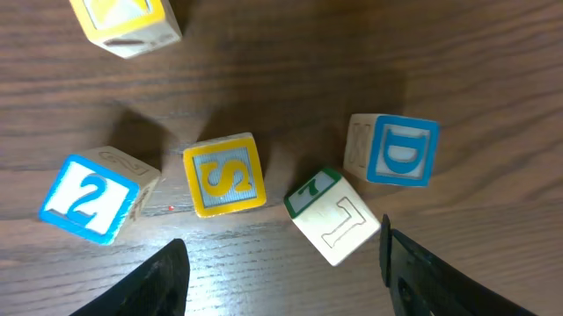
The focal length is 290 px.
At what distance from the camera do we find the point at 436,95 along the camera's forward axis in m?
0.156

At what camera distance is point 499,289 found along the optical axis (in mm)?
179

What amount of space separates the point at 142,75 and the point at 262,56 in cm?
5.9

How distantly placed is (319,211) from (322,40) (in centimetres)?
8.5

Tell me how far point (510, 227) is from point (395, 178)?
109 millimetres

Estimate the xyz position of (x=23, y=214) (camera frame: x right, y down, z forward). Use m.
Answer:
(-0.124, 0.028, 0.137)

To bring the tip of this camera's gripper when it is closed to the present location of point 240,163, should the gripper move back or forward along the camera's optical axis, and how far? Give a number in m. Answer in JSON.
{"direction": "forward", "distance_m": 0.022}

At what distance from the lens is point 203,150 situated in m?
0.115

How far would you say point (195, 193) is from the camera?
117 mm

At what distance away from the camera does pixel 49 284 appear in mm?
144

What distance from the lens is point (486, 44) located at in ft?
0.511

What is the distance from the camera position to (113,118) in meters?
0.136

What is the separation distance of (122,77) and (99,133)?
0.096 feet

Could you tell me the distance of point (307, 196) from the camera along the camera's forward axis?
5.30 inches

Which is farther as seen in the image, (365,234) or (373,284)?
(373,284)

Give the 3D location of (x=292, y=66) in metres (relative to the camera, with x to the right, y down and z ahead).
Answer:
(0.007, -0.046, 0.144)

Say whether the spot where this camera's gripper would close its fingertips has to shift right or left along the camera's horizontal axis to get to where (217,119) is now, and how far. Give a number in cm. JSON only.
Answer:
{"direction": "left", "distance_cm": 3.0}

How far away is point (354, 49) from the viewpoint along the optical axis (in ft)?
0.482

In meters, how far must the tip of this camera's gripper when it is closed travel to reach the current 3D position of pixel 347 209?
0.045

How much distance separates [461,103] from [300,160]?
97 mm

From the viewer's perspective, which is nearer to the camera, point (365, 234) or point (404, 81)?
point (365, 234)

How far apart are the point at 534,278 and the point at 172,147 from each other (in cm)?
23.5

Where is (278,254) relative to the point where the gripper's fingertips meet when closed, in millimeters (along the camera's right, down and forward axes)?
(0, 19, 62)

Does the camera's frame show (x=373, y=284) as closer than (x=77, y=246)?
No

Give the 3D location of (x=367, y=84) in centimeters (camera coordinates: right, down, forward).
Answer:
(4.7, -3.8, 15.0)
